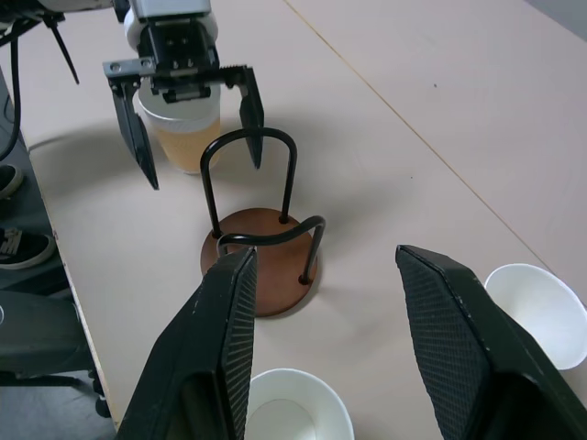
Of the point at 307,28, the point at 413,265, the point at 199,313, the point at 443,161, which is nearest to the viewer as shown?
the point at 199,313

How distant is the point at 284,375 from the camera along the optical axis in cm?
23.5

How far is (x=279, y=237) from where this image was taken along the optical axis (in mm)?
205

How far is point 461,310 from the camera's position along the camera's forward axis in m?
0.07

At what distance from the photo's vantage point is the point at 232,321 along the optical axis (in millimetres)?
68

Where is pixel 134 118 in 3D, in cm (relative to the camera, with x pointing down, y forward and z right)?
(-6.8, 24.2, -10.4)

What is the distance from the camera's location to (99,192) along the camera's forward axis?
1.176ft

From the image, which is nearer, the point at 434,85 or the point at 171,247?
the point at 171,247

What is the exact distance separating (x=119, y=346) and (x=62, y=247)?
0.11 metres

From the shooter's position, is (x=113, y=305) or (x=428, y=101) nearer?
(x=113, y=305)

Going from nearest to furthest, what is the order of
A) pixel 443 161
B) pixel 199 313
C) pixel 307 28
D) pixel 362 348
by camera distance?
pixel 199 313 → pixel 362 348 → pixel 443 161 → pixel 307 28

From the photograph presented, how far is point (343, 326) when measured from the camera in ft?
1.01

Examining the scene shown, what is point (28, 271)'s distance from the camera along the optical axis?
974 millimetres

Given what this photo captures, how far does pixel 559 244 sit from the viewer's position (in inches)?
14.63

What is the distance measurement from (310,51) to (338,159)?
0.20 meters

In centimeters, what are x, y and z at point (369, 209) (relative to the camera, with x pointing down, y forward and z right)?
(-1.1, 37.1, 8.2)

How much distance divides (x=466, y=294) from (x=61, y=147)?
0.43 metres

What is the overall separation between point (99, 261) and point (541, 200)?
45.9cm

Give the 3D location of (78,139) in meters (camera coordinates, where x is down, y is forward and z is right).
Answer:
(-0.088, 0.390, -0.228)

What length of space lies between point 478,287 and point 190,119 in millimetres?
284

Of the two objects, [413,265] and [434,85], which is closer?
[413,265]

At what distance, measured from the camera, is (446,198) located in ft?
1.27
